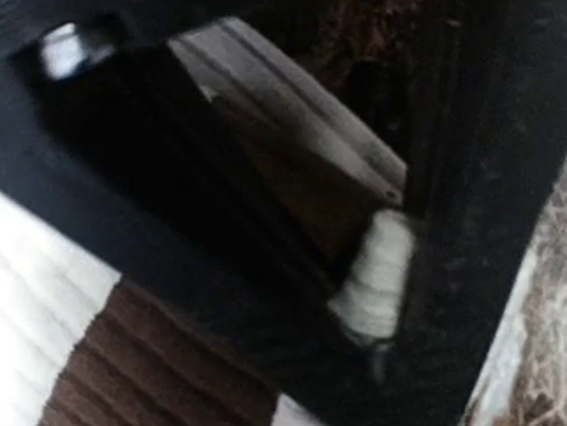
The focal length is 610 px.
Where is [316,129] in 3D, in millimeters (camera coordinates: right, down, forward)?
(5, -14, 99)

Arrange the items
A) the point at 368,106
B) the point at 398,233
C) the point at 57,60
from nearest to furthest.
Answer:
the point at 57,60 → the point at 398,233 → the point at 368,106

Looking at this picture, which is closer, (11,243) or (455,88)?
(455,88)

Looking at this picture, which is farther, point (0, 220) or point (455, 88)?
point (0, 220)

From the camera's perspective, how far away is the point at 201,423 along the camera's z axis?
0.10 meters

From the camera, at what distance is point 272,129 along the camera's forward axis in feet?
0.33

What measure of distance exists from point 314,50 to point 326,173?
0.074ft

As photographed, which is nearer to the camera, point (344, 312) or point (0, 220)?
point (344, 312)

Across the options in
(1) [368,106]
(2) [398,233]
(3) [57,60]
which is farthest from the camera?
(1) [368,106]

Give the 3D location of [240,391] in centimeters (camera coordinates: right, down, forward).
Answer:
(-0.7, 3.0, 9.9)

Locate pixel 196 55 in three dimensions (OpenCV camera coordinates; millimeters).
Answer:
(-15, -28, 103)

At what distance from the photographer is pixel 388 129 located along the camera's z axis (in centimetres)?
9.8

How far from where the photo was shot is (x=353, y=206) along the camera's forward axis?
94mm

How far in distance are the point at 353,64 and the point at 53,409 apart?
88 millimetres

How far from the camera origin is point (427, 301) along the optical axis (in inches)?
2.40

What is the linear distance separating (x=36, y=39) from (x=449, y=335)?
51mm

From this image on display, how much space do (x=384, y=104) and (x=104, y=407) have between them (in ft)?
0.25

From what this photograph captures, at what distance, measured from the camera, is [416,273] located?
0.06 metres

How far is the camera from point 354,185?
0.316ft

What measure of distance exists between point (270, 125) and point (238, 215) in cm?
4.4

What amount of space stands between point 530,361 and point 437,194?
4.8cm

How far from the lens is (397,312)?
0.07 meters

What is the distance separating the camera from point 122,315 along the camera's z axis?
0.358 feet
